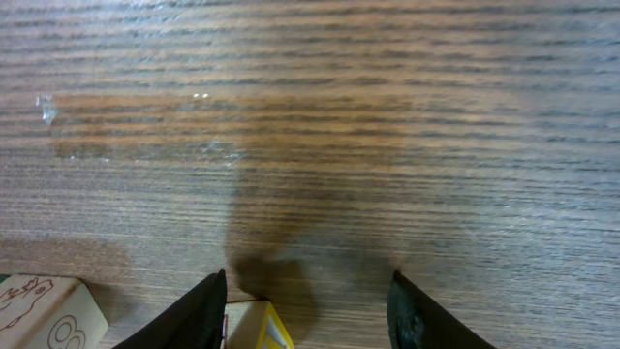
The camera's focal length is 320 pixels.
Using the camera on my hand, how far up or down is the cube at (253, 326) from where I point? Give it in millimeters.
Down 13 millimeters.
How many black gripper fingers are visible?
Two
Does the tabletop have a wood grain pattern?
Yes, the tabletop has a streaky brown wood grain.
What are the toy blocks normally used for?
Playing and stacking
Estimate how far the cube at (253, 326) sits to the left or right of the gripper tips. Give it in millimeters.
Left 17 millimeters.
